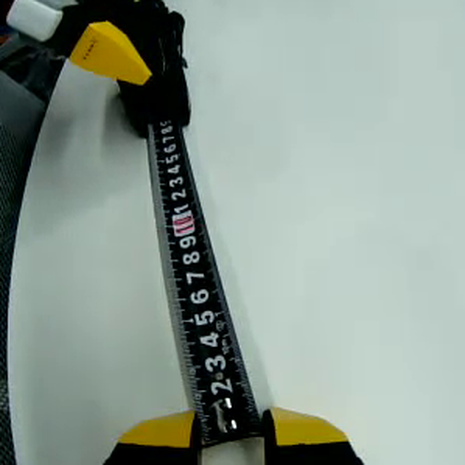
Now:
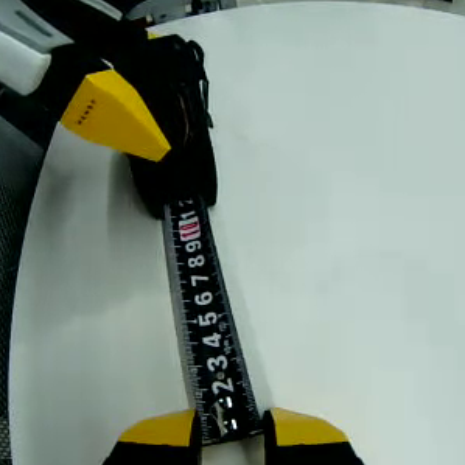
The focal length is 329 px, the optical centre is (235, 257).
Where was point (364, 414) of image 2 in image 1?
[317, 272]
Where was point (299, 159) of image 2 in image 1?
[262, 91]
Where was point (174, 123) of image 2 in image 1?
[155, 60]
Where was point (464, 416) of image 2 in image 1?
[416, 282]
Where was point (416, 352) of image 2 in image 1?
[363, 225]
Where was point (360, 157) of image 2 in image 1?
[315, 89]
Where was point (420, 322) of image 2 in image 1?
[366, 203]
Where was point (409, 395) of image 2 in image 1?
[359, 259]
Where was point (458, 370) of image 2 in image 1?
[405, 243]
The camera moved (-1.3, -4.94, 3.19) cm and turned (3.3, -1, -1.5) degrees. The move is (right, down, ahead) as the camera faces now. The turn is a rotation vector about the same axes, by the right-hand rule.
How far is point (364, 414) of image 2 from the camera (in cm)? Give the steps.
In image 1: (317, 272)
Lens distortion: too large to triangulate
Depth ≈ 12.1 cm
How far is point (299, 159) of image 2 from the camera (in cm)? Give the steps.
In image 1: (262, 91)
Lens distortion: too large to triangulate
Depth ≈ 20.3 cm
